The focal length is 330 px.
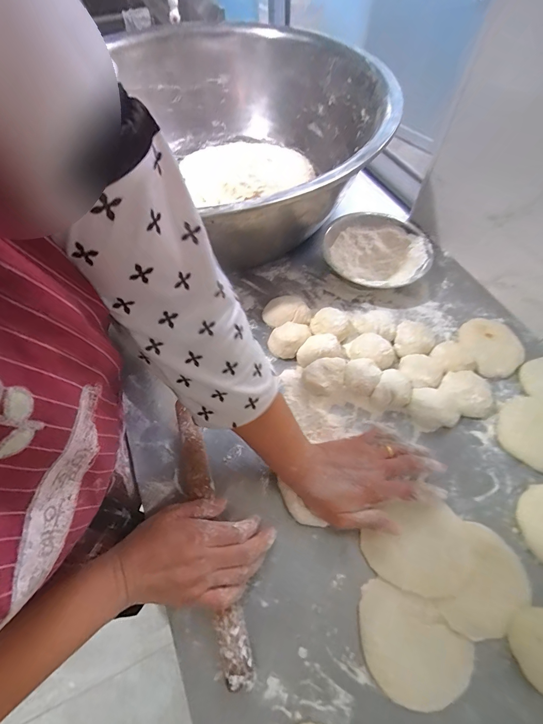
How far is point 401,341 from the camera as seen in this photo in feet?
1.553

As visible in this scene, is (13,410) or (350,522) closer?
(13,410)

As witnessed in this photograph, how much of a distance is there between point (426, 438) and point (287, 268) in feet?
1.143

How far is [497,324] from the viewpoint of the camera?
0.503m

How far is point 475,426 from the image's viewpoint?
1.407 feet

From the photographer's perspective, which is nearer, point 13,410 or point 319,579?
point 13,410

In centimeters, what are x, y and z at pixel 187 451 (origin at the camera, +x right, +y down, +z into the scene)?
(-10.0, 10.6, 39.2)

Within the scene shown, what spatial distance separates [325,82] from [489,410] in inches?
26.87

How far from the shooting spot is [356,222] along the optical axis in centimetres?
58.0

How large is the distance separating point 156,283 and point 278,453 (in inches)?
8.13

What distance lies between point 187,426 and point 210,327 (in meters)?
0.197

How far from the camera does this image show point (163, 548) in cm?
31.3

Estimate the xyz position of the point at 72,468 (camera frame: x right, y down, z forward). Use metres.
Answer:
(-0.117, 0.062, 0.193)

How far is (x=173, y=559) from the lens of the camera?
12.18 inches

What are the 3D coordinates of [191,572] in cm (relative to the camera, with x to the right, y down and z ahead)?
(-7.5, 19.7, 30.8)

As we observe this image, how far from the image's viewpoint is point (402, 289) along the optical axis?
1.752 feet

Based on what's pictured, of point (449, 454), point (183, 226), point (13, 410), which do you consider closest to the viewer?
point (13, 410)

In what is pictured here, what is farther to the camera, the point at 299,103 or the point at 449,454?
the point at 299,103

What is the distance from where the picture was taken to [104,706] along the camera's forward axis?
2.908 ft

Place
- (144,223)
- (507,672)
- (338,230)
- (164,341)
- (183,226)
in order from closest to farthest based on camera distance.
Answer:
(144,223) → (183,226) → (164,341) → (507,672) → (338,230)

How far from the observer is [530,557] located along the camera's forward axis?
0.356 meters

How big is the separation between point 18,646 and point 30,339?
26.7cm

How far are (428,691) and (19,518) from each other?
1.217ft
